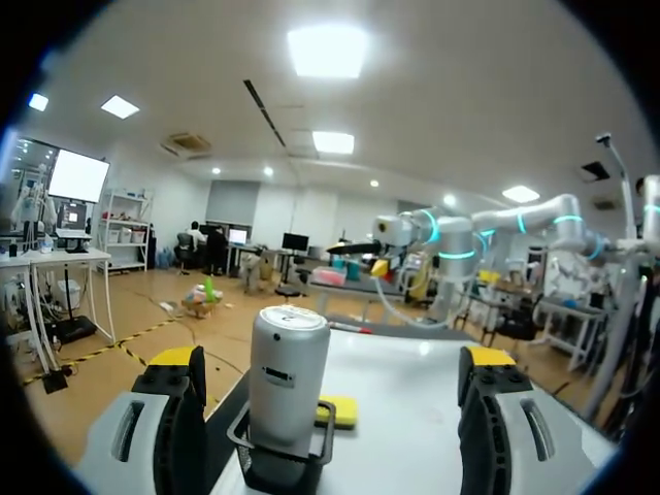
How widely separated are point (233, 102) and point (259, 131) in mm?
809

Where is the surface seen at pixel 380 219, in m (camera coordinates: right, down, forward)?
(0.110, -0.087, 0.524)

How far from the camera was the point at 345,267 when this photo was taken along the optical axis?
6.461 feet

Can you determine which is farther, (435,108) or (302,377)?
(435,108)

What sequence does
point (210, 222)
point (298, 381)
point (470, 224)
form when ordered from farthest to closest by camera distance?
point (210, 222) > point (470, 224) > point (298, 381)

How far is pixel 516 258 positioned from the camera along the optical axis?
13.162ft

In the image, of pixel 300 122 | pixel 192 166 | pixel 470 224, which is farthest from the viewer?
pixel 192 166

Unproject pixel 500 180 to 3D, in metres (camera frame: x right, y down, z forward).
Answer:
(2.943, -1.313, 2.898)

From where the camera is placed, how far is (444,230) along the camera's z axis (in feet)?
1.742

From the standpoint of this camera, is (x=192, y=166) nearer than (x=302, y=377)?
No

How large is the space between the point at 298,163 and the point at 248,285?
244.1 centimetres

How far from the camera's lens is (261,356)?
11.0 centimetres

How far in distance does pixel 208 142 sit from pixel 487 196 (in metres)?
5.674

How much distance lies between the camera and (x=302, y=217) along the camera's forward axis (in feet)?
15.818

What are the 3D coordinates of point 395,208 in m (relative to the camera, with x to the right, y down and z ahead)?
(1.411, -1.073, 4.896)

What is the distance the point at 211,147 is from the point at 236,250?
2423 mm

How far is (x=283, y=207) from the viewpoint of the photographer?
480.8 cm

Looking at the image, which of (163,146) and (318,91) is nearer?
(318,91)

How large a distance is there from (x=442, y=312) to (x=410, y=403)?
2140mm

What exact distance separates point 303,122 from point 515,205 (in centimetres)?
477.3

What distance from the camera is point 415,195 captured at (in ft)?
16.025

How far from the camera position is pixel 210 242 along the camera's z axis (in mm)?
4452

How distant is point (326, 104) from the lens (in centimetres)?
211.6
